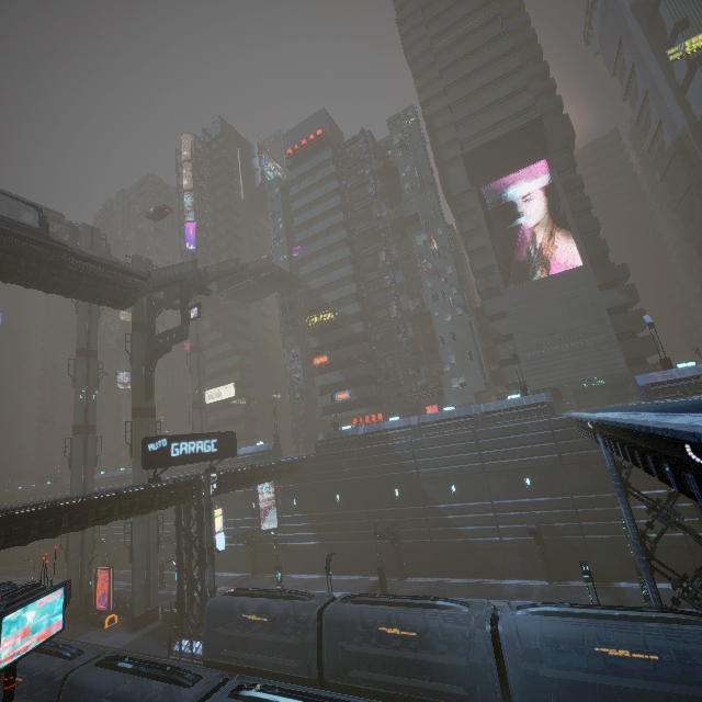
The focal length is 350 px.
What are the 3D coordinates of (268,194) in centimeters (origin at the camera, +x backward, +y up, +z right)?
(-6444, 2869, -1520)

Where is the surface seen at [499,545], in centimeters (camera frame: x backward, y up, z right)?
(-2898, -1608, 1227)

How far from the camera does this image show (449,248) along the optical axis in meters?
48.1

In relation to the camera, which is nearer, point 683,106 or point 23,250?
point 23,250

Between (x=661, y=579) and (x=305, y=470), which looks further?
(x=305, y=470)

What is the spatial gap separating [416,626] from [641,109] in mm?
83911

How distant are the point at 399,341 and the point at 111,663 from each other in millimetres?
41301

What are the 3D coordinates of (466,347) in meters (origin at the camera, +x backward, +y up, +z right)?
(-44.97, 0.49, 14.83)

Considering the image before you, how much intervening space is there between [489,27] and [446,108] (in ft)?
32.7

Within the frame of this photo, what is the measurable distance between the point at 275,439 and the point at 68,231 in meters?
39.7

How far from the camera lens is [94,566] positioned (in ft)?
179

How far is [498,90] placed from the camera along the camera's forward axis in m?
43.4

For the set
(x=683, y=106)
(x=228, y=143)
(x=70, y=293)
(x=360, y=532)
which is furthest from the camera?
(x=228, y=143)

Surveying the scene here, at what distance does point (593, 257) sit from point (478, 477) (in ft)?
99.4

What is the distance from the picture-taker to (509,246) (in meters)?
61.6

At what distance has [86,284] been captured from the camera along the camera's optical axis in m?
28.9

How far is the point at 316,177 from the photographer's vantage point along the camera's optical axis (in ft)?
189

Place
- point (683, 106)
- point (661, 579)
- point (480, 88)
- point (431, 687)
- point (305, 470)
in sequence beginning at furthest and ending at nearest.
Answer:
point (683, 106), point (480, 88), point (305, 470), point (661, 579), point (431, 687)

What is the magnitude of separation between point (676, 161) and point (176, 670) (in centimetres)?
8259

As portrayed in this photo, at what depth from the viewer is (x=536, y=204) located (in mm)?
59250

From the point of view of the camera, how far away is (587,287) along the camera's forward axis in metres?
38.4

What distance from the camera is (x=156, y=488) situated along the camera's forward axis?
2419 cm

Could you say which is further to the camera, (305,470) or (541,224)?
(541,224)
